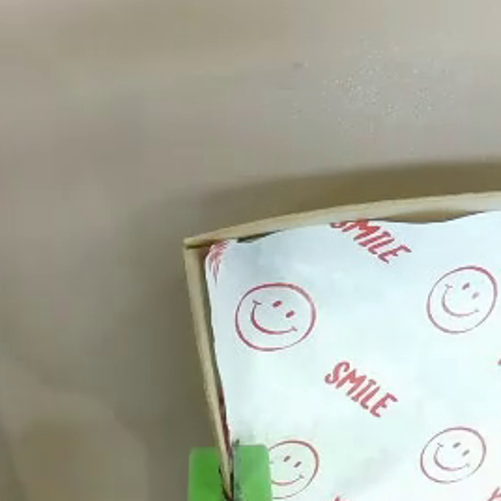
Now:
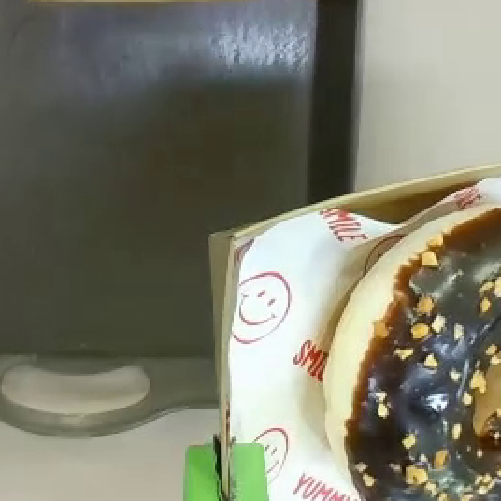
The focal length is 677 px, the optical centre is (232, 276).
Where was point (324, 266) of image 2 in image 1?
moved
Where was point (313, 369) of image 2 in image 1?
moved
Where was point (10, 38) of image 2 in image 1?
out of view
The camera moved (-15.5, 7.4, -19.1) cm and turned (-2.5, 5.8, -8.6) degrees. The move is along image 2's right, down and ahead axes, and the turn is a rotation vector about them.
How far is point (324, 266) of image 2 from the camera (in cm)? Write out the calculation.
Same point in image 1: it moved, so can't triangulate
Depth ≈ 15.7 cm
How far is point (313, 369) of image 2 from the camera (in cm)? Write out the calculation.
Same point in image 1: it moved, so can't triangulate
Depth ≈ 16.5 cm
